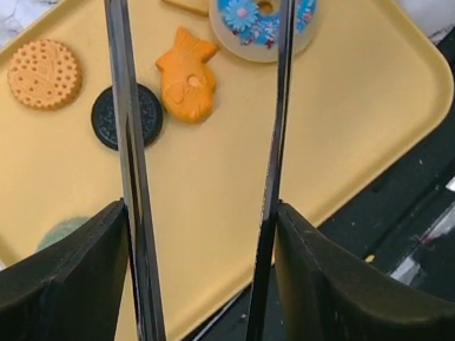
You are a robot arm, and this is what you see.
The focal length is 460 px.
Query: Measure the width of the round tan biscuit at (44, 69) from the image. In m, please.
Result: 0.047 m
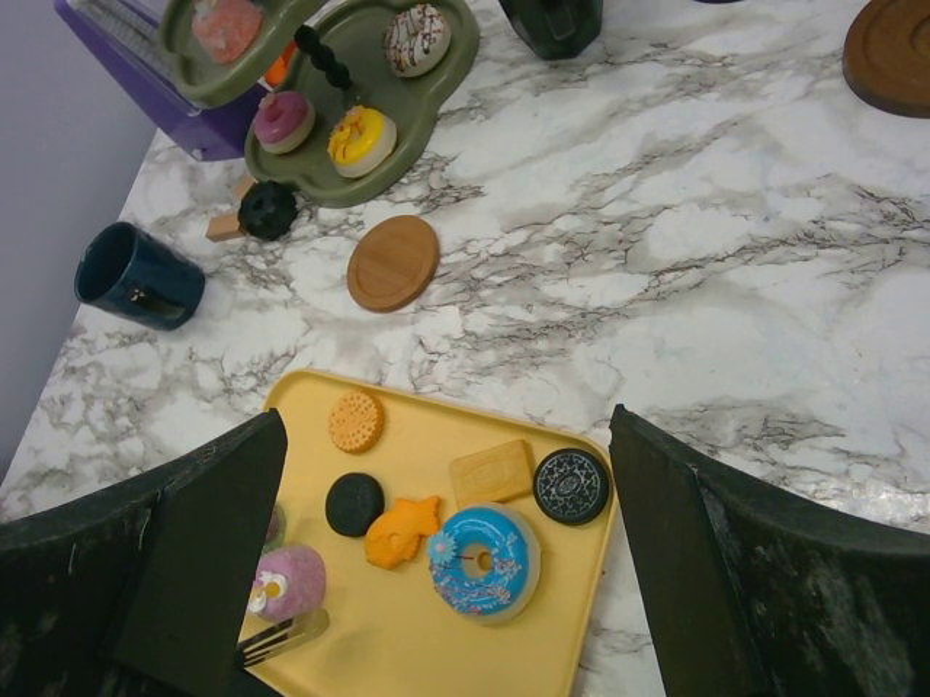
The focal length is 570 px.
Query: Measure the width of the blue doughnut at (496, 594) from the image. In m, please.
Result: 0.065 m
